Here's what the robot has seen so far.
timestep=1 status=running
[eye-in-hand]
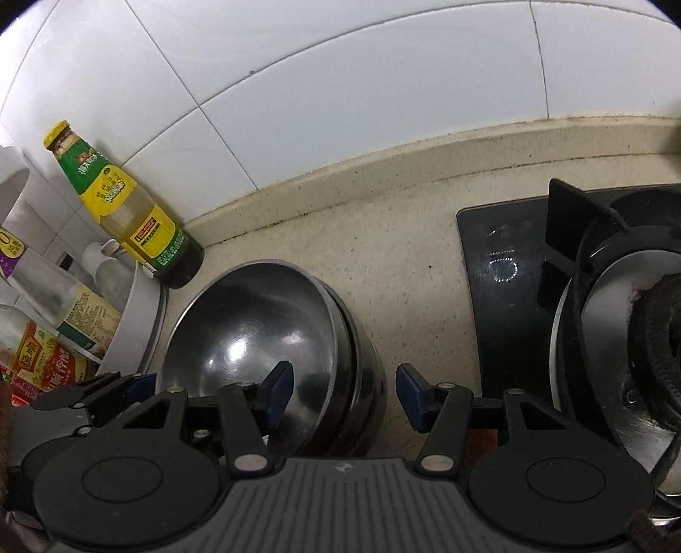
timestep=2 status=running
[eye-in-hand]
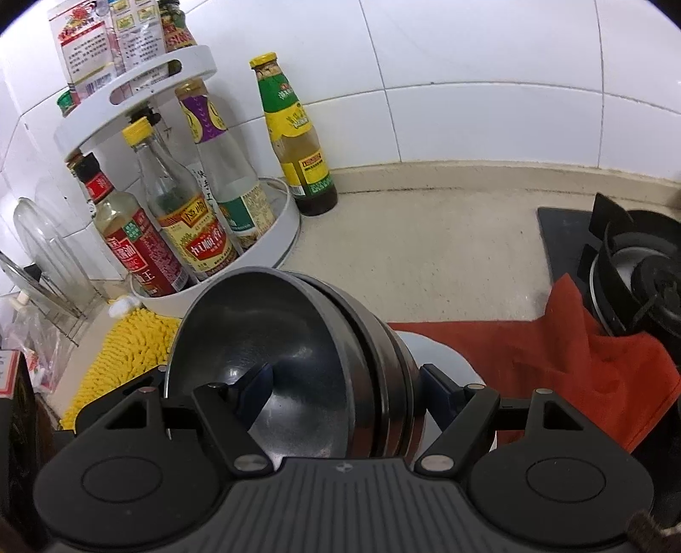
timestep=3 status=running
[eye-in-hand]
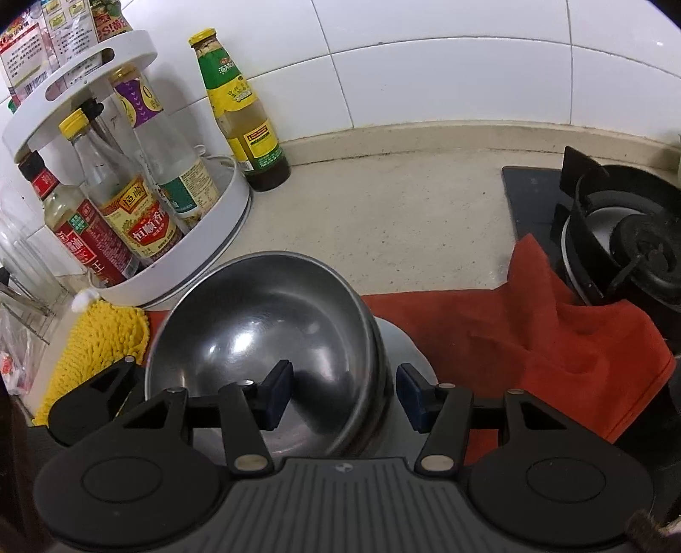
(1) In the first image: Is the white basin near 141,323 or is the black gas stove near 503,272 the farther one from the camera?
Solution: white basin
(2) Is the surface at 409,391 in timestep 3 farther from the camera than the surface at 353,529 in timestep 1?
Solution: Yes
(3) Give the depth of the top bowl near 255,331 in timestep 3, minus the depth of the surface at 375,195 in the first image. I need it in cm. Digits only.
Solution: -16.4
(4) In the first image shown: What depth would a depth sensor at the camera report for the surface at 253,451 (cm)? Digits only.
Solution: 6.1
